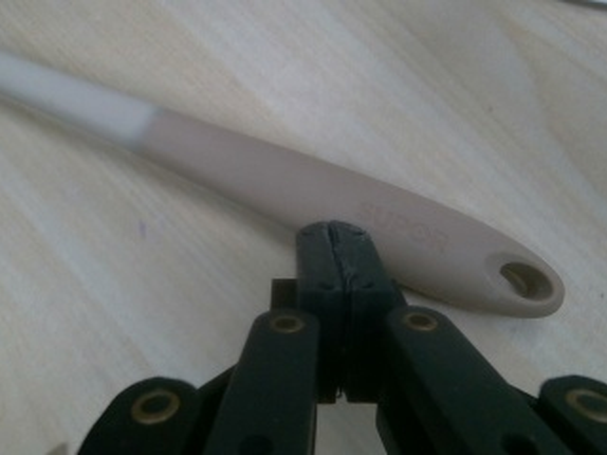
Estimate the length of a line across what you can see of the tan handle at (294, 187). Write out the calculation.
True size ~ 12.7 cm
Endpoints: (152, 124), (558, 305)
Size in pixels = sqrt((558 - 152)**2 + (305 - 124)**2) = 445 px
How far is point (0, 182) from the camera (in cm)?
13.6
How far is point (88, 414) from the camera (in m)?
0.13
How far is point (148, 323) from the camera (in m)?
0.13
